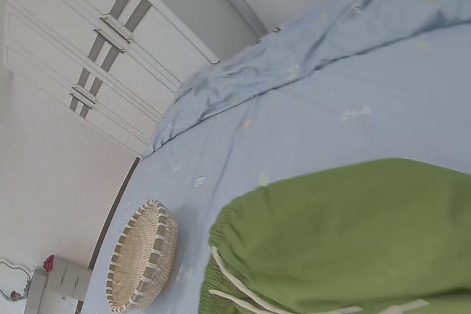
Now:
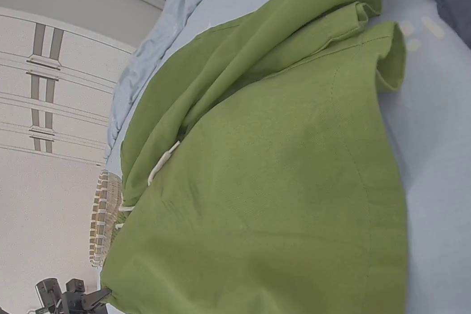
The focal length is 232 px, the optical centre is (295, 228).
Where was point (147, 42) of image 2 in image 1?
[250, 68]
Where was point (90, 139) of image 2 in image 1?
[130, 124]
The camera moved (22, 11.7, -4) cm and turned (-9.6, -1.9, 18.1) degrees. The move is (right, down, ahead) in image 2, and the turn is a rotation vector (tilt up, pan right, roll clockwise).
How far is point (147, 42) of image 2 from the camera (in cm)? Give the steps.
Match in image 1: (250, 68)
Lens distortion: too large to triangulate
Estimated depth ≈ 56.0 cm
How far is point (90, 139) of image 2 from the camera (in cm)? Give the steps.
Match in image 1: (130, 124)
Lens distortion: too large to triangulate
Estimated depth ≈ 153.0 cm
